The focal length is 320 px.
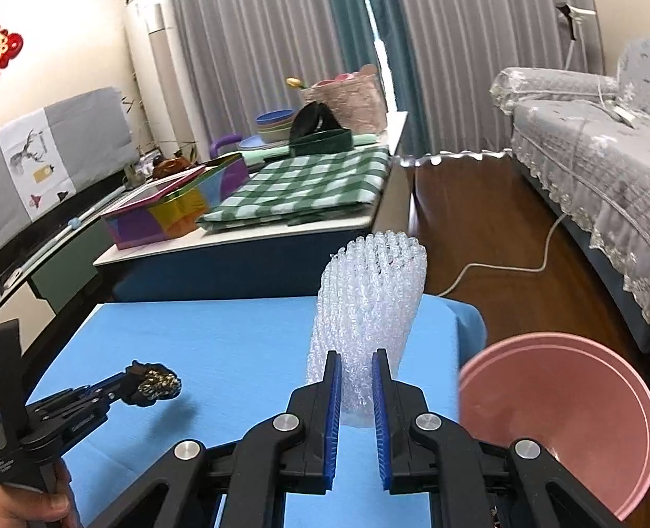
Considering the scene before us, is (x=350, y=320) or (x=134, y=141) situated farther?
(x=134, y=141)

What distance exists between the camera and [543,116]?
0.887 m

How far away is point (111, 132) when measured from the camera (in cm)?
145.5

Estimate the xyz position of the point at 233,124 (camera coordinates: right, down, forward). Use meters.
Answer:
(-0.708, -1.051, 2.215)

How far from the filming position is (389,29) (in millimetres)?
1595

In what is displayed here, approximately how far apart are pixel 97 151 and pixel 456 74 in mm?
2158

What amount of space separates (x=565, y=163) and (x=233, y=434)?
105.6cm

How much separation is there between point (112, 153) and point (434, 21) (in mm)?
2056

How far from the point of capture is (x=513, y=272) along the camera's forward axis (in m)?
0.817

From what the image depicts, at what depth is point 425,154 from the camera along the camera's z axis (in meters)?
1.985

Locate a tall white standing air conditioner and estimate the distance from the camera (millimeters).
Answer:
(161,70), 1638 millimeters

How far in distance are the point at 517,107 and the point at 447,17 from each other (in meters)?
0.865

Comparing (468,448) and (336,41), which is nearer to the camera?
(468,448)

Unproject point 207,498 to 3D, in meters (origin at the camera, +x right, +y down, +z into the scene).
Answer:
(-0.031, 0.057, 0.061)

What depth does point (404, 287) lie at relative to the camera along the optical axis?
14.1cm

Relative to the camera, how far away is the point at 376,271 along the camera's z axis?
147mm

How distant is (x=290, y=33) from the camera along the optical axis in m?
1.761

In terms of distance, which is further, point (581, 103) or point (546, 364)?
point (581, 103)
